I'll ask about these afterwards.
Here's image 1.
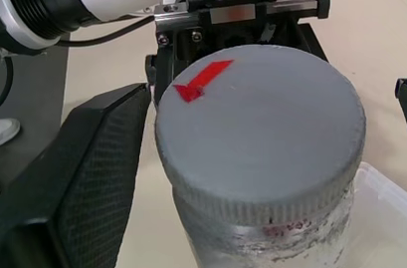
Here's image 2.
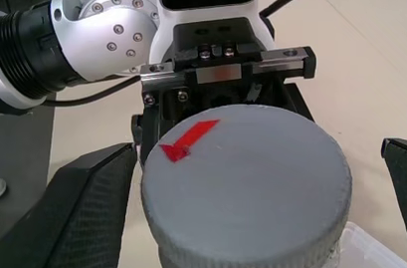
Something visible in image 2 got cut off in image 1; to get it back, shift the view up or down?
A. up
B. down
A.
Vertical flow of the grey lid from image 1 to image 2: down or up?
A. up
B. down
B.
